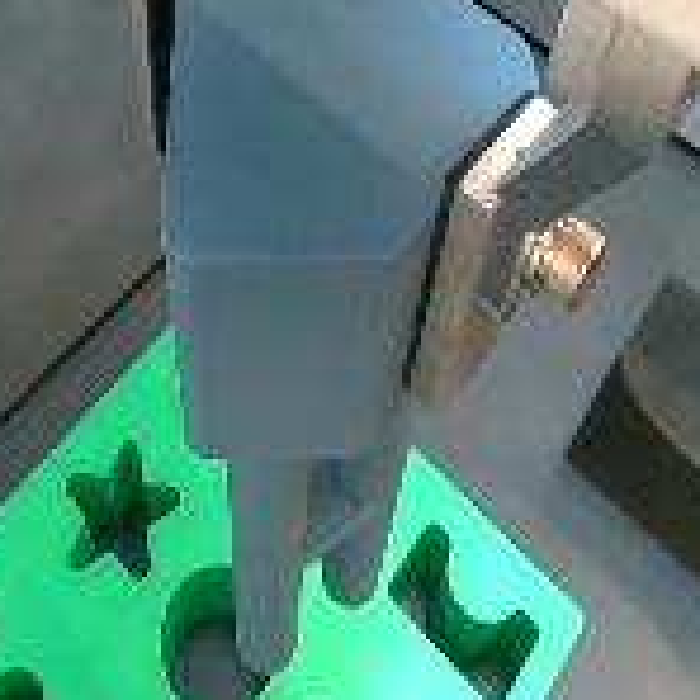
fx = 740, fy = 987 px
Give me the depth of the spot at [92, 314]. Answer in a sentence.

The estimated depth of the spot at [92, 314] from the camera is 17.5 inches.

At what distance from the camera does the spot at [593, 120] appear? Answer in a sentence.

As far as I can tell, the spot at [593, 120] is 4.3 inches from the camera.

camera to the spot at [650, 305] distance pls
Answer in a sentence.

As far as I can tell, the spot at [650, 305] is 18.8 inches from the camera.

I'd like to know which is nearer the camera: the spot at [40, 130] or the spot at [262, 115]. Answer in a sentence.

Comparing the spot at [40, 130] and the spot at [262, 115], the smaller distance from the camera belongs to the spot at [262, 115].

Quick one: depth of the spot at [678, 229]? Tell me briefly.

The depth of the spot at [678, 229] is 21.4 inches.

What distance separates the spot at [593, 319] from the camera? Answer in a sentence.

From where the picture was taken, the spot at [593, 319] is about 19.7 inches away.

